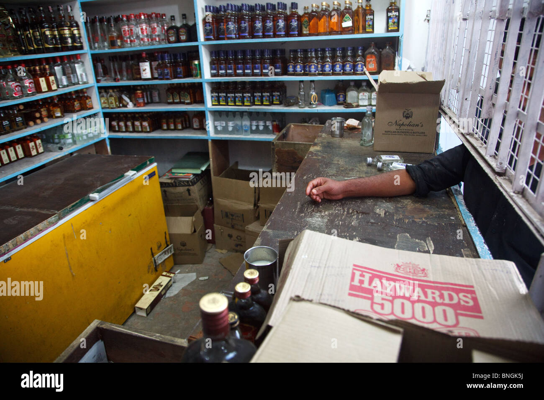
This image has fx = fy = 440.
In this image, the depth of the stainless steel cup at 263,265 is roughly 3 ft.
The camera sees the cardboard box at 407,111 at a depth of 6 ft.
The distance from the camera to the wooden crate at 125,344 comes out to 4 ft.
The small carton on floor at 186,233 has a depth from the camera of 9 ft.
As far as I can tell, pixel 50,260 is 6 ft from the camera.
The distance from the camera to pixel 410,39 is 9 ft.
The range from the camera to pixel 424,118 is 6 ft.
